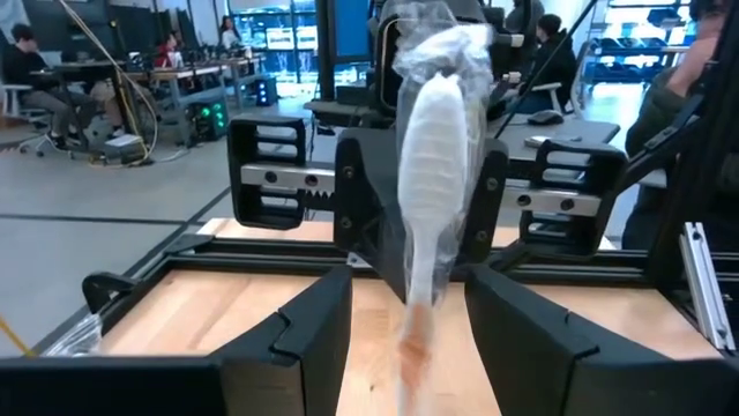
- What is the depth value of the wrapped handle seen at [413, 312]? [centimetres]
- 10cm
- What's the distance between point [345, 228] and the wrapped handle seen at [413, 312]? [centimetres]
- 8cm
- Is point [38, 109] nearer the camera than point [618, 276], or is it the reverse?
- point [618, 276]
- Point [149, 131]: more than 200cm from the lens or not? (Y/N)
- Y
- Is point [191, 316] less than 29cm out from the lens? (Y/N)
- N
